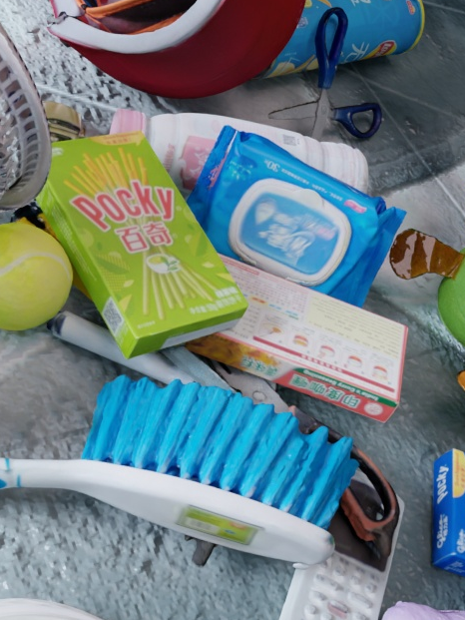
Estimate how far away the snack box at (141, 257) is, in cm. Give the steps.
Edges: (63, 141), (189, 341)
True size parallel to the image plane ≈ 15.2 cm
Size in the image = √((189 - 63)² + (341 - 141)²) = 236 px
Focal length ≈ 920 px
Depth = focal length · true size / size in the image = 920 · 15.2 / 236 = 59.3 cm
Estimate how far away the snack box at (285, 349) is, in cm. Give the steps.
Edges: (191, 341), (390, 417)
True size parallel to the image plane ≈ 14.7 cm
Size in the image = √((390 - 191)² + (417 - 341)²) = 213 px
Depth = focal length · true size / size in the image = 920 · 14.7 / 213 = 63.5 cm
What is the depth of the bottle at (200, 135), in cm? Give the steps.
Edges: (110, 132), (346, 144)
True size parallel to the image plane ≈ 18.2 cm
Size in the image = √((346 - 110)² + (144 - 132)²) = 236 px
Depth = focal length · true size / size in the image = 920 · 18.2 / 236 = 70.9 cm
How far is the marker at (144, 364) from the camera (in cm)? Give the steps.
Edges: (46, 326), (225, 381)
True size parallel to the image plane ≈ 11.9 cm
Size in the image = √((225 - 46)² + (381 - 326)²) = 187 px
Depth = focal length · true size / size in the image = 920 · 11.9 / 187 = 58.5 cm
